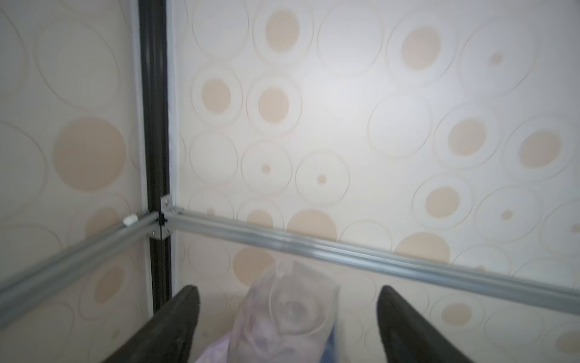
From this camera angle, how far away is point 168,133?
0.409 m

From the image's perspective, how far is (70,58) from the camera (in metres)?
0.259

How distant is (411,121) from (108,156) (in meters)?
0.509

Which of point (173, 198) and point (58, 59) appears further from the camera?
point (173, 198)

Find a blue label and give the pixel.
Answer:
[329,350]

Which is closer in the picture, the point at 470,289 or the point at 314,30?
the point at 314,30

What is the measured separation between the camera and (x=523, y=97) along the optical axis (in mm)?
318

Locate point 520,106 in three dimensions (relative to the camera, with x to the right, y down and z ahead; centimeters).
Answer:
(37.0, -11.1, 32.1)

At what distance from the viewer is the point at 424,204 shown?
381 millimetres

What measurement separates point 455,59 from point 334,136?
212mm

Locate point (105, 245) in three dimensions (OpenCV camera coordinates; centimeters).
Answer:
(-28.7, 9.4, 31.9)

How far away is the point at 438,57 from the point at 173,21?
45.3 centimetres

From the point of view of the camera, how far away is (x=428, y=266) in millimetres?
388

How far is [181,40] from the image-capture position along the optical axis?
0.367 meters

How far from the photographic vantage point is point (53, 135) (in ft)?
0.833

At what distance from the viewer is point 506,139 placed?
33.5 cm

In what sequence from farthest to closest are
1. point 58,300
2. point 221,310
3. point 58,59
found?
point 221,310 > point 58,300 > point 58,59

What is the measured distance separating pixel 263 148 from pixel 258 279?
0.947 feet
